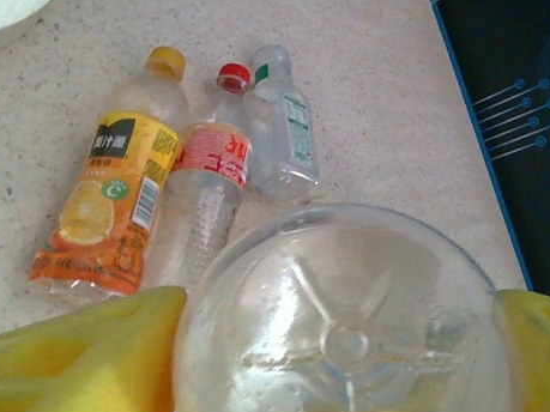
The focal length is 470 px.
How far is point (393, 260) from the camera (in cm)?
8.4
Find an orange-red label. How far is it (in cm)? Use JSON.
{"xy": [216, 147], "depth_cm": 37.0}
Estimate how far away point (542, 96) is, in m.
0.800
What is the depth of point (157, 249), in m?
0.343
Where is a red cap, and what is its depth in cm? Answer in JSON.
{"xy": [234, 77], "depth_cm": 43.4}
